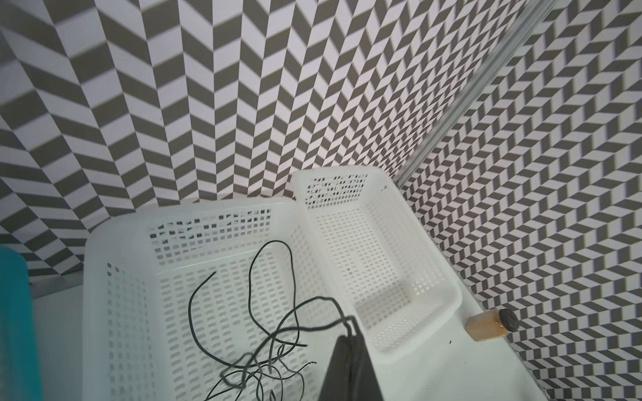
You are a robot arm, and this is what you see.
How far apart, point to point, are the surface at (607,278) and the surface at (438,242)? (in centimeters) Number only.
37

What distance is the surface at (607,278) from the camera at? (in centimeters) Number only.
47

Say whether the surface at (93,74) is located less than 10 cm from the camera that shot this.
no

